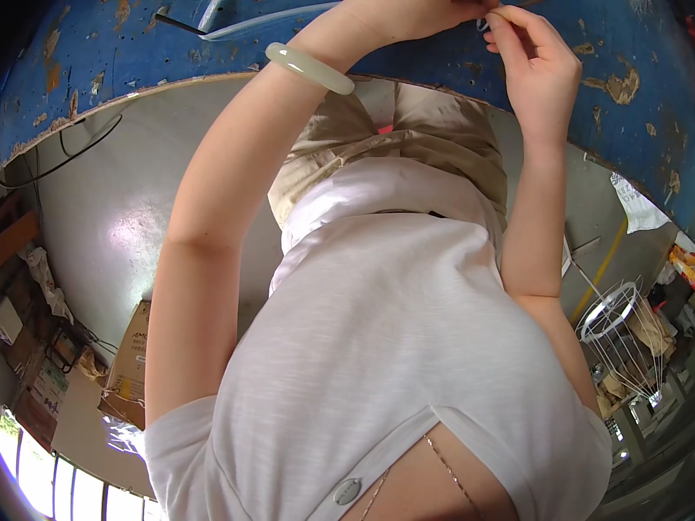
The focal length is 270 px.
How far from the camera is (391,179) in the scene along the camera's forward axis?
0.28 metres

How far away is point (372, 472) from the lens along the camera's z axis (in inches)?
3.94

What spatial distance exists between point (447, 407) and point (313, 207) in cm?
26.0

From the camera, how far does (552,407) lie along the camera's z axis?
4.22 inches

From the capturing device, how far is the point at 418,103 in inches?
13.58

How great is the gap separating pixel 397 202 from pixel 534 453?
26.0 centimetres

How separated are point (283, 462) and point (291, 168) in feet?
1.14

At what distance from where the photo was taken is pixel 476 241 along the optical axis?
231 millimetres

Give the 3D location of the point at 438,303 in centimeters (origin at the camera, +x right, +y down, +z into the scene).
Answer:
(6.1, 2.9, 17.1)

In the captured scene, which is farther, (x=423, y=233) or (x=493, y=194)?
(x=493, y=194)

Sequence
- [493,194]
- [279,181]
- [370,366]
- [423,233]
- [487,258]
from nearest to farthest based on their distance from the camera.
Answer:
[370,366] → [423,233] → [487,258] → [493,194] → [279,181]

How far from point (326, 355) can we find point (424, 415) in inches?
2.38

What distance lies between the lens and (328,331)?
0.14m

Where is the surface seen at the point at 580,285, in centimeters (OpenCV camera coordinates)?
(164.9, 17.0, 135.7)

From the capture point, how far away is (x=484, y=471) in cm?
9.6

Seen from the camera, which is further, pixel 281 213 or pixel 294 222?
pixel 281 213

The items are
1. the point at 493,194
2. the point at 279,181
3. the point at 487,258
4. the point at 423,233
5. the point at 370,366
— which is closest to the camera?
the point at 370,366

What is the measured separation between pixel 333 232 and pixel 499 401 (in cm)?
19.7

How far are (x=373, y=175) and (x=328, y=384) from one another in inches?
9.02

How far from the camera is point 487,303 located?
161 millimetres

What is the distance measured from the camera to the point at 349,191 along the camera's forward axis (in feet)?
0.96

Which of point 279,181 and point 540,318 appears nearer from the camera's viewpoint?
point 540,318

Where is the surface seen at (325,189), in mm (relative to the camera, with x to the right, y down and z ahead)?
(-27, -84, 306)
